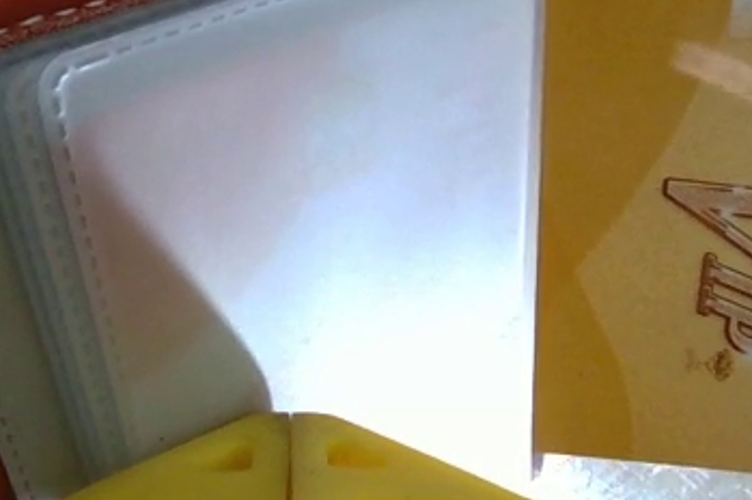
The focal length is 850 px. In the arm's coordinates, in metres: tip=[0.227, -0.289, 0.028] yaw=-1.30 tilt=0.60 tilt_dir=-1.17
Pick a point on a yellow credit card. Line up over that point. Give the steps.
Yellow credit card: pixel (731, 251)
Where the gripper would land: (236, 402)
Offset right in the image ≈ 0.056 m
Offset up in the image ≈ 0.015 m
Image right, in the arm's axes = (cos(yaw), sin(yaw)) = (cos(-1.30), sin(-1.30)) = (0.267, -0.964)
Image up, in the arm's axes = (-sin(yaw), cos(yaw)) = (0.964, 0.267)
Move = offset right * image right + offset up * image up = 0.056 * (0.267, -0.964) + 0.015 * (0.964, 0.267) = (0.029, -0.050) m
New position = tip + move = (0.227, -0.289) + (0.029, -0.050) = (0.256, -0.339) m
Length of the move = sqrt(0.029^2 + (-0.050)^2) = 0.058 m
Lined up to begin with (within 0.02 m)? 0.058 >= 0.02, so no
